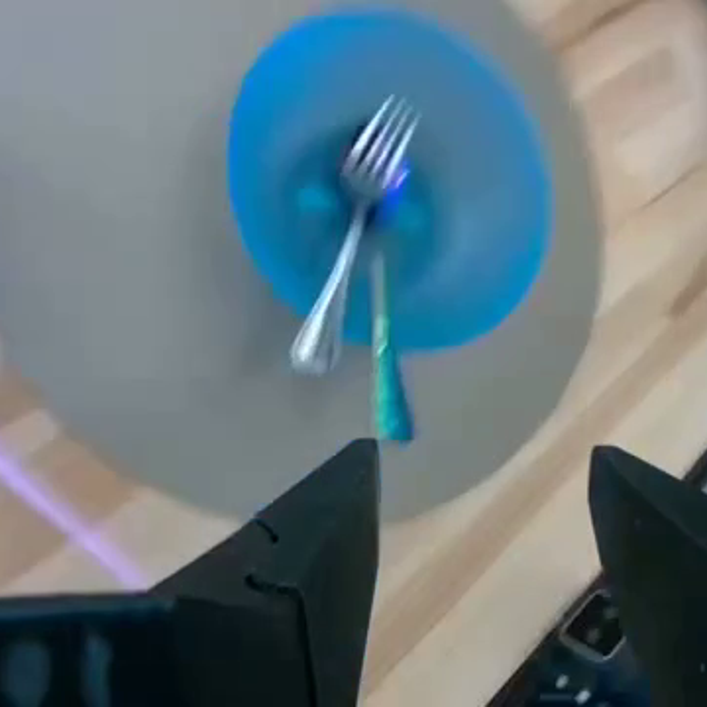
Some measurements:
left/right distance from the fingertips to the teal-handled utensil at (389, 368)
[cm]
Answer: Left by 3.1 cm.
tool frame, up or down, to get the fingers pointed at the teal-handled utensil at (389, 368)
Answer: Down.
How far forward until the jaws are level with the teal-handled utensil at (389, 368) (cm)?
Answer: About 17.1 cm.
